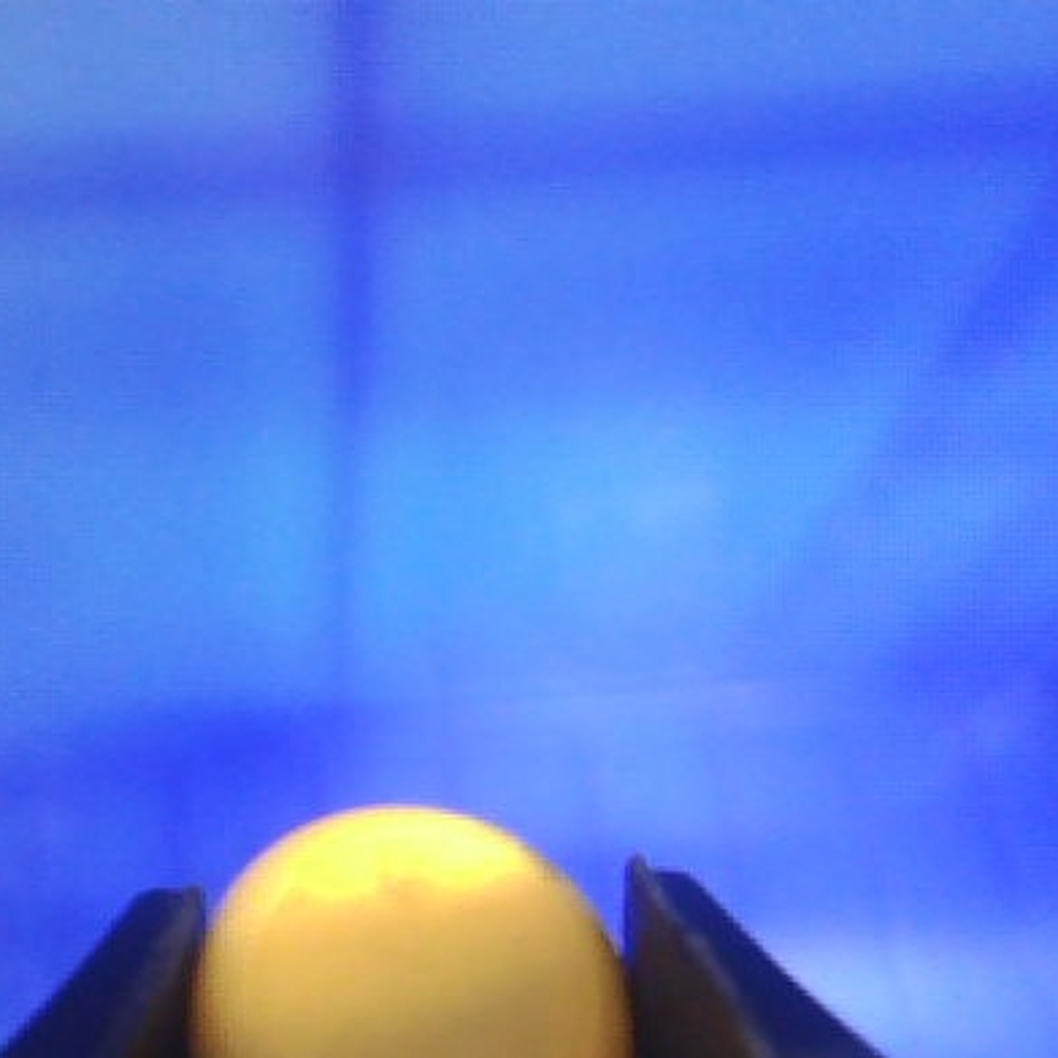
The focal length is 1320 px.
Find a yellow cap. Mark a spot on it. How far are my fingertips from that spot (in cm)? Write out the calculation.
Where the fingertips would meet: at (415, 981), depth: about 11.7 cm
Yellow cap: at (412, 1029), depth: about 9.8 cm
Ahead = object depth - fingertip depth = 9.8 - 11.7 = -1.9 cm
Right of the fingertips: about 0.0 cm
Down from the fingertips: about -0.2 cm
Distance = sqrt(ahead^2 + right^2 + down^2) = sqrt((-1.9)^2 + 0.0^2 + (-0.2)^2) = 1.9 cm
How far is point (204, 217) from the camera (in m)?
0.105
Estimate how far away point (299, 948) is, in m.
0.101
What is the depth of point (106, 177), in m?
0.100
